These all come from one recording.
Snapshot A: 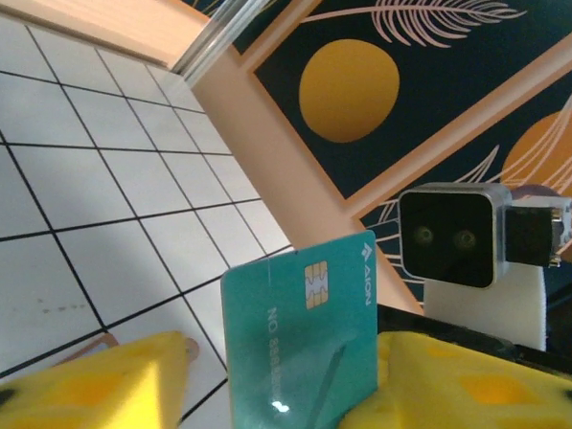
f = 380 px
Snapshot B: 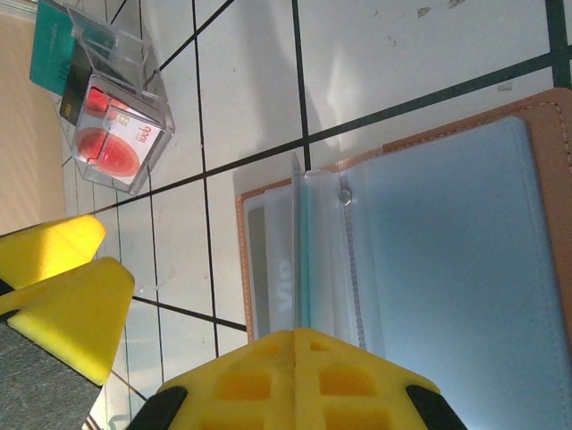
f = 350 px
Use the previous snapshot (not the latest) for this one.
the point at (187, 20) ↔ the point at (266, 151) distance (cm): 27.8
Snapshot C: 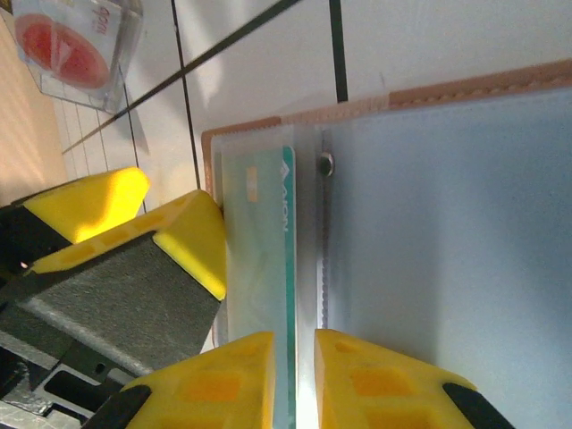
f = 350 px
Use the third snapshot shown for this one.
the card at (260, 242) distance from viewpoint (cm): 11.4
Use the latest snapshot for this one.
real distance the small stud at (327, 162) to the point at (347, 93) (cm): 1.9
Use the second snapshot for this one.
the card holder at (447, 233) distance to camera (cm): 11.8
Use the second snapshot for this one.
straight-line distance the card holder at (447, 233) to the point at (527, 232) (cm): 2.3
